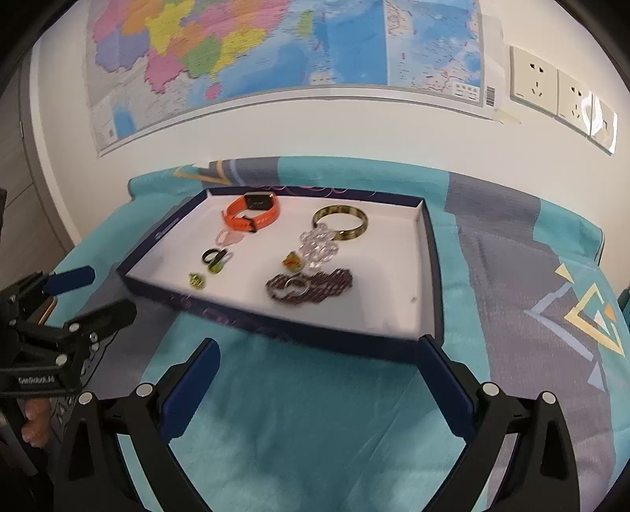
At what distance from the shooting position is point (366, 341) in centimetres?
13.5

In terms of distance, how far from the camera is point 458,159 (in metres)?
0.272

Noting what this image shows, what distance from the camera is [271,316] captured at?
0.471ft

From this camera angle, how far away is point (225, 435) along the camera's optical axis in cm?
11.5

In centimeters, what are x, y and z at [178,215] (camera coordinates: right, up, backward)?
(-18.1, 7.5, -27.3)

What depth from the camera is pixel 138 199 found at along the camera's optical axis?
0.435 metres

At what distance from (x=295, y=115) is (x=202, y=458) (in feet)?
1.313

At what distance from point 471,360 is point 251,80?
434 mm

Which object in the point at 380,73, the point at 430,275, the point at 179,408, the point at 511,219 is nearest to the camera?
the point at 179,408

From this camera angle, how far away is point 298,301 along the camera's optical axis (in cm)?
18.8

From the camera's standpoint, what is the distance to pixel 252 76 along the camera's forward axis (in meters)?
0.267

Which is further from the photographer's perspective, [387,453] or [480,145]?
[480,145]

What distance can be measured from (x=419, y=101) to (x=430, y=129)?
4.3 cm

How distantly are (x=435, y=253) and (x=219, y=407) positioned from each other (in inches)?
7.71

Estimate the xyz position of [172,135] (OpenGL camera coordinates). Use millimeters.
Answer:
(-290, 276, -364)

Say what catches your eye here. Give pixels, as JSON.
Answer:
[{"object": "coloured wall map", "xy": [276, 47]}]

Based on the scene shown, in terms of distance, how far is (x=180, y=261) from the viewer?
239 millimetres

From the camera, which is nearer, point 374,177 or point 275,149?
point 374,177
